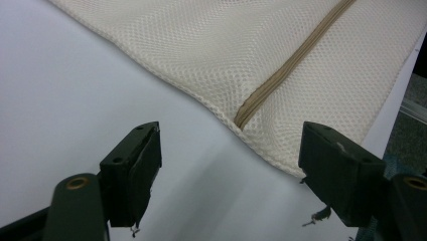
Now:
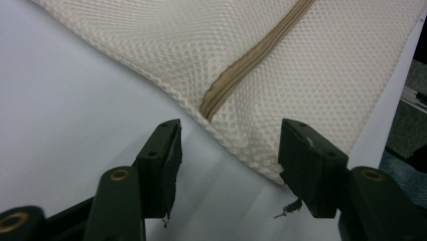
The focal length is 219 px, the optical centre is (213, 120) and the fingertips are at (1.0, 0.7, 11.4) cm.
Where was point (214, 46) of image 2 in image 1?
[245, 73]
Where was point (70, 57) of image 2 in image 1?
[131, 78]
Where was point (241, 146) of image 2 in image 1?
[266, 148]
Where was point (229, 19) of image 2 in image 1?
[255, 52]
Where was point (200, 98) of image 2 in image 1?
[235, 112]
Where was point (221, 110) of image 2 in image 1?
[251, 121]
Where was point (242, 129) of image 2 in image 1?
[266, 136]
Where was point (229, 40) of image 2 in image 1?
[256, 68]
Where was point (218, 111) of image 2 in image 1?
[248, 122]
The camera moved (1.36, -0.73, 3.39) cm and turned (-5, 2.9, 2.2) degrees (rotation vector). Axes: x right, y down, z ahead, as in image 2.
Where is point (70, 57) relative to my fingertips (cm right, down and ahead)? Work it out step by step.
Match in image 1: (131, 78)
Lens distortion: small
Corrected for the turn = (131, 78) rotated by (5, -2.9, -2.2) degrees = (114, 60)
Parallax in x = 114 - 70 = 44 px
Pixels from centre = 114 - 213 = -99 px
Depth = (focal length * move right - pixels from centre * move ahead) / parallax = (219 * 1.36 - (-99) * 3.39) / 44 = (297.84 - (-335.61)) / 44 = 633.45 / 44 = 14.4 cm
Right of the camera = (x - centre x) * depth / focal length = (70 - 213) * 14.4 / 219 = -9.4 cm
Down from the camera = (y - centre y) * depth / focal length = (57 - 120) * 14.4 / 219 = -4.1 cm
Offset = (right, down, depth) - fingertips = (-9.4, -4.1, 14.4) - (1.0, 0.7, 11.4) = (-10.4, -4.8, 3.0) cm
Between the fingers? no
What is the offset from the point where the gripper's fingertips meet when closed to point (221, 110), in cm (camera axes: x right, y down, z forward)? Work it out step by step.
Match in image 1: (251, 121)
Lens distortion: small
Corrected for the turn = (251, 121) rotated by (5, -2.9, -2.2) degrees = (239, 101)
Parallax in x = 239 - 221 = 18 px
Pixels from centre = 239 - 213 = 26 px
Depth = (focal length * move right - pixels from centre * move ahead) / parallax = (219 * 1.36 - 26 * 3.39) / 18 = (297.84 - 88.14) / 18 = 209.7 / 18 = 11.6 cm
Right of the camera = (x - centre x) * depth / focal length = (221 - 213) * 11.6 / 219 = 0.4 cm
Down from the camera = (y - centre y) * depth / focal length = (110 - 120) * 11.6 / 219 = -0.5 cm
Offset = (right, down, depth) - fingertips = (0.4, -0.5, 11.6) - (1.0, 0.7, 11.4) = (-0.6, -1.2, 0.2) cm
Between the fingers? maybe
